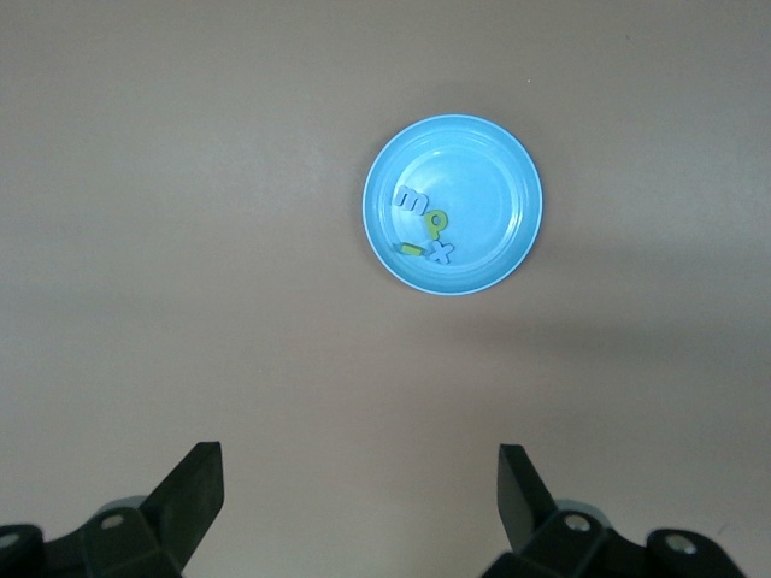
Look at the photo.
Q: How far are the gripper fingertips from the blue plate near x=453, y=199?
a: 144.6 cm b: 77.8 cm c: 268.5 cm d: 41.9 cm
A: d
